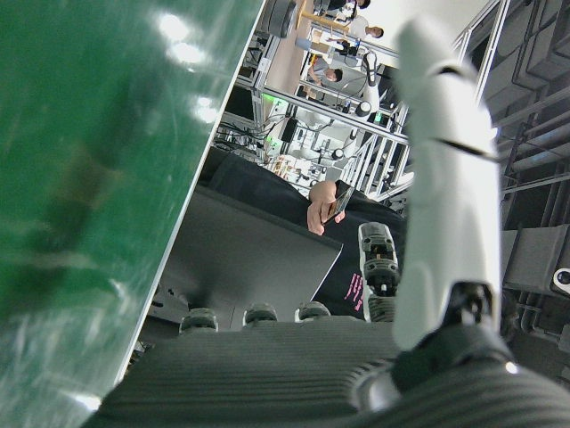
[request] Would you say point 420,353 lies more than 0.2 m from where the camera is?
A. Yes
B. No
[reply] B.
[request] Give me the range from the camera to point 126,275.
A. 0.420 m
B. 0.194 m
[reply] B.
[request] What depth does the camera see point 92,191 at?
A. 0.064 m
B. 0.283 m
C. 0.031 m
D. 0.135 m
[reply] D.
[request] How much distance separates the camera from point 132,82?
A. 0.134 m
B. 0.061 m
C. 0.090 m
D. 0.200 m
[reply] A.
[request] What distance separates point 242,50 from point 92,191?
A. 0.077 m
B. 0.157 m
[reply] B.
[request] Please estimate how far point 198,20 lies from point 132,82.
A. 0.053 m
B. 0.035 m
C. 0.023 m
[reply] A.
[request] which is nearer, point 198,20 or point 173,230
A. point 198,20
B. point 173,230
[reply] A.
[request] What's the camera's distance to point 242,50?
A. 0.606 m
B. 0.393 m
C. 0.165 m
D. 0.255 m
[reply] D.
